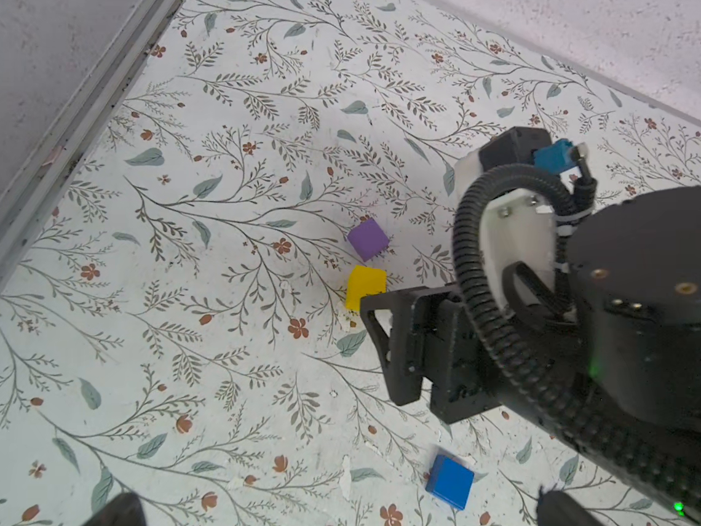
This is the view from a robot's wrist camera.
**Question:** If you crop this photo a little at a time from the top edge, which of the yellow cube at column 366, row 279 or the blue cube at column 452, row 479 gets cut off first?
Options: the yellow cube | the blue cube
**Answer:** the yellow cube

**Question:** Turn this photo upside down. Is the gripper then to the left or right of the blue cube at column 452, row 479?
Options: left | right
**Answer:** right

